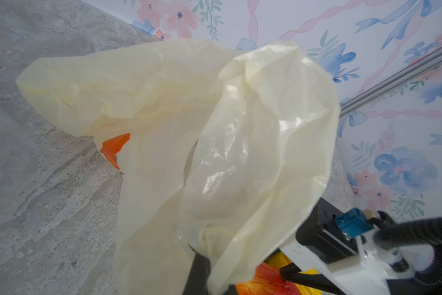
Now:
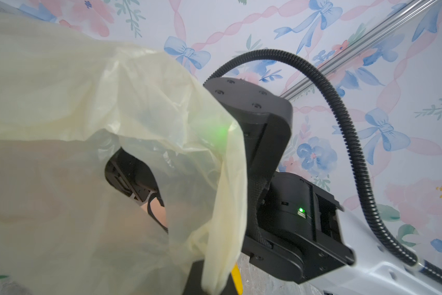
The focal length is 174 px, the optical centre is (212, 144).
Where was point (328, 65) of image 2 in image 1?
[426, 60]
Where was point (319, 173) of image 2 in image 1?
[407, 192]
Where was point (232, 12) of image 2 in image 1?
[310, 7]
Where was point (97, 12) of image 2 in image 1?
[185, 21]
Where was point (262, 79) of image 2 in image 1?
[334, 79]
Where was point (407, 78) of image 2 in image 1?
out of view
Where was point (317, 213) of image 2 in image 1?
moved
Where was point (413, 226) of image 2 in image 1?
out of view
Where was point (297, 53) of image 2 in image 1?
[383, 47]
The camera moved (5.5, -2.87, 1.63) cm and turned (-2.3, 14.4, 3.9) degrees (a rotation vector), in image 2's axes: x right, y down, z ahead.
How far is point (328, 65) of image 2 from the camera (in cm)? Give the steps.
In image 1: (426, 60)
Lens distortion: small, but non-square pixels can throw off triangulation
Estimated depth ≈ 69.2 cm
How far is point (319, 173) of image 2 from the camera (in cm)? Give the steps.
In image 1: (407, 192)
Lens distortion: small
With the camera's turn undone = (407, 192) rotated by (2.3, -14.4, -3.9) degrees = (330, 167)
Disparity in x = 330 - 319 = 11 px
Pixels from centre = 330 - 212 = 118 px
Depth = (focal length × move right - pixels from centre × move ahead) / disparity = (174 × 5.5 - 118 × 1.63) / 11 = (957 - 192.34) / 11 = 764.66 / 11 = 69.5 cm
